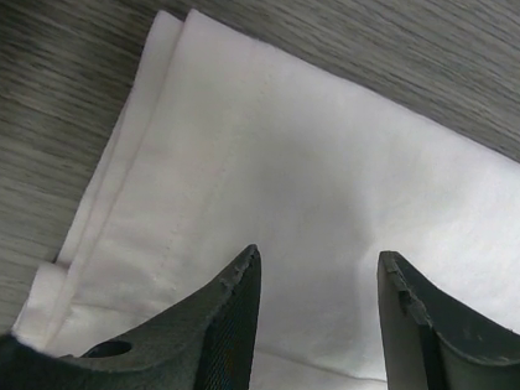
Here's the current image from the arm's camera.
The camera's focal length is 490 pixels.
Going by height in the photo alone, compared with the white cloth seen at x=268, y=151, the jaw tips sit lower.
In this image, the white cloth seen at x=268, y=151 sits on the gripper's left.
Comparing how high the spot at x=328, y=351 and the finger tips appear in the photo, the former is lower.
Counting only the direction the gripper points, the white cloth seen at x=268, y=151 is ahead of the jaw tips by 3.1 centimetres.
